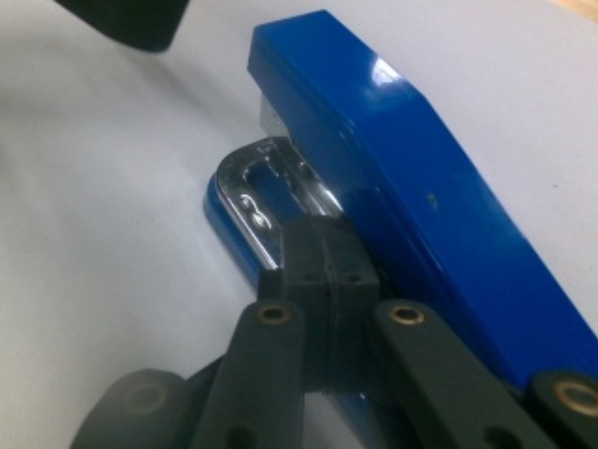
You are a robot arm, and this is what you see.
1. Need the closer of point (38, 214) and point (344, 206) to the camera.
point (344, 206)
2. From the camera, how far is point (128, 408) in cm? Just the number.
5.1
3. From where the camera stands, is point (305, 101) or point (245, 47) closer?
point (305, 101)
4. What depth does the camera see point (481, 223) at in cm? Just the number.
8.4
